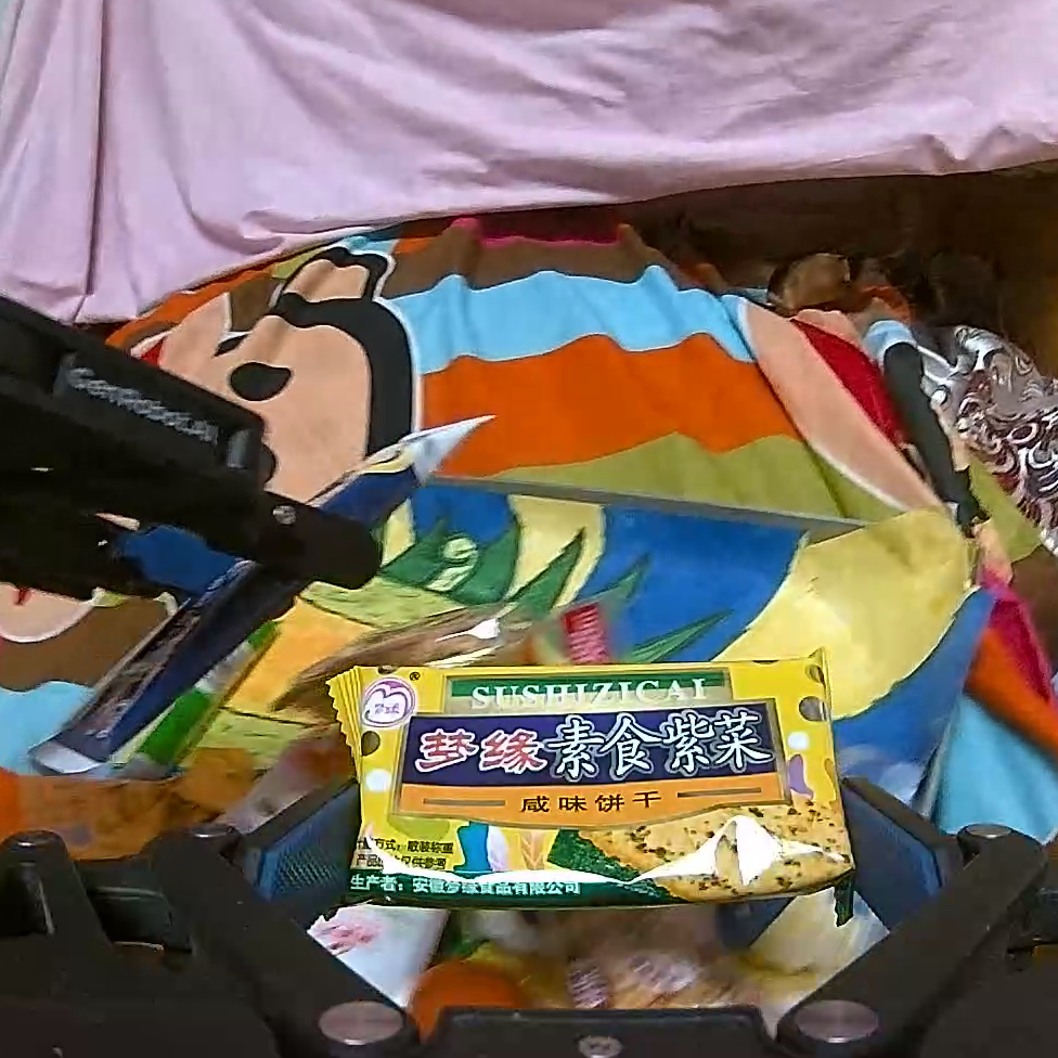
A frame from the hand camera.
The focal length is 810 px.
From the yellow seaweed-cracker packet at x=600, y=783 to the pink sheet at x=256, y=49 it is 83 centimetres.
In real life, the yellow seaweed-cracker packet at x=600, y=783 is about 8 centimetres long.
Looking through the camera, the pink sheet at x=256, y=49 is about 62 centimetres away.
